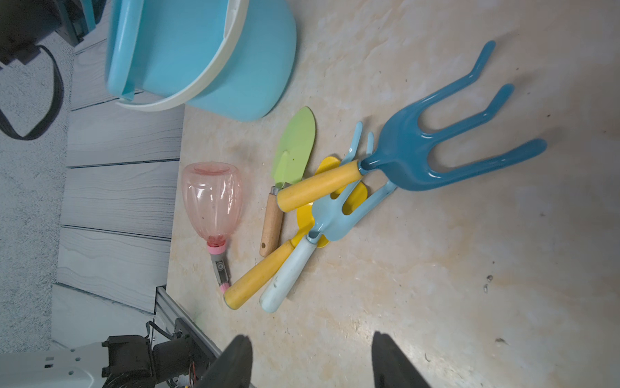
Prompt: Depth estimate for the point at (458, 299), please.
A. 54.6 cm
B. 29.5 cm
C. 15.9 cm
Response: C. 15.9 cm

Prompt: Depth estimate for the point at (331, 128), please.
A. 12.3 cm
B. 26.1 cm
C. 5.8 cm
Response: B. 26.1 cm

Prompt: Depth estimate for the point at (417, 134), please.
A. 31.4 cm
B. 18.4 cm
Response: B. 18.4 cm

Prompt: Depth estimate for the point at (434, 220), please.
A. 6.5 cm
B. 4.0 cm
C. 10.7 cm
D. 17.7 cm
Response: D. 17.7 cm

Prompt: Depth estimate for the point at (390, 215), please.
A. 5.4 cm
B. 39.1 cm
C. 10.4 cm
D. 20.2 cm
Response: D. 20.2 cm

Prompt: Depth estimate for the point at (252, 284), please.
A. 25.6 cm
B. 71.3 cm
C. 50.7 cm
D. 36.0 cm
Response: A. 25.6 cm

